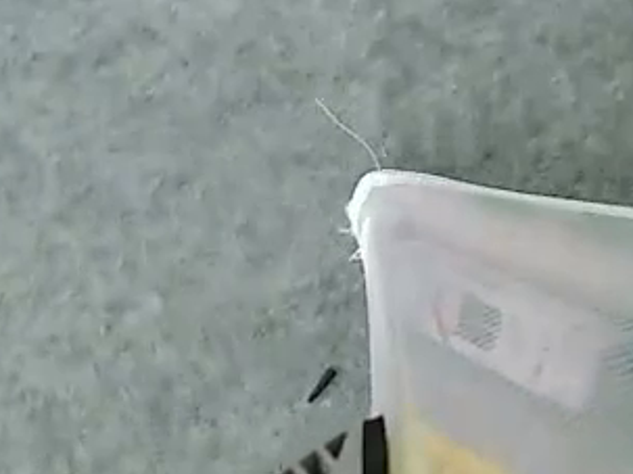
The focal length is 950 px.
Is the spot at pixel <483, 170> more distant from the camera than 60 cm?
nope
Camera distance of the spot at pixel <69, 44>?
32.2 cm
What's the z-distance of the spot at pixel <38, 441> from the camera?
29.2 cm
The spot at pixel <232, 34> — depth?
31.9 cm
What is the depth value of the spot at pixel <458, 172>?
30.0 cm
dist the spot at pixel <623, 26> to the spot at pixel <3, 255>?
21.0 cm
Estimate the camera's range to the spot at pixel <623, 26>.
30.8 cm
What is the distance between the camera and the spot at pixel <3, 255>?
30.7 cm
